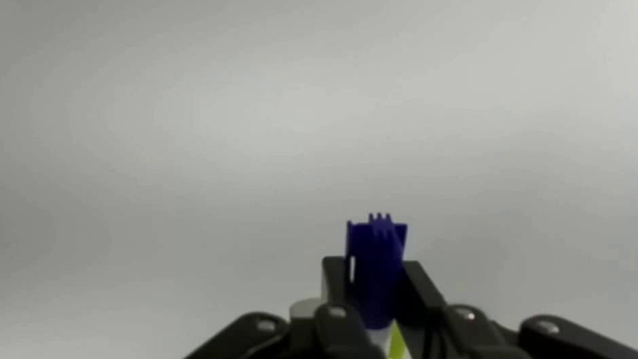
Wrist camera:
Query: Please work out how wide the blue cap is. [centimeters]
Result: 1.8 centimeters
